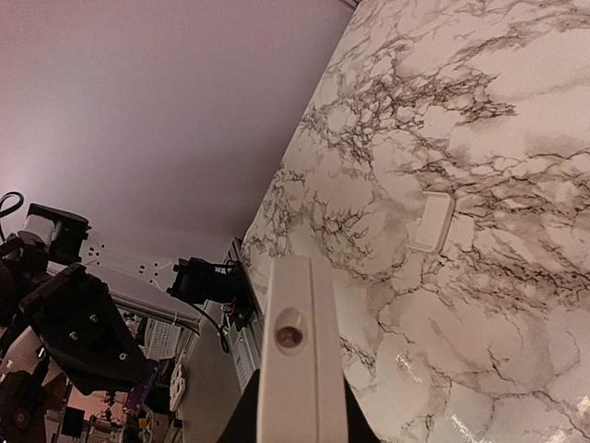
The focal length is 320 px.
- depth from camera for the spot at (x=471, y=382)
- 18.1 cm.
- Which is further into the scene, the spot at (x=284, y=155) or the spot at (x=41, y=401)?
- The spot at (x=284, y=155).
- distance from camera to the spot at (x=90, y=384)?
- 18.0 cm.
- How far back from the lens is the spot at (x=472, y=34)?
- 28.5 cm.
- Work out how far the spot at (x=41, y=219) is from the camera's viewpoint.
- 44.5 cm.
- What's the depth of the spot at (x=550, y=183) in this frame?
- 17.5 cm.
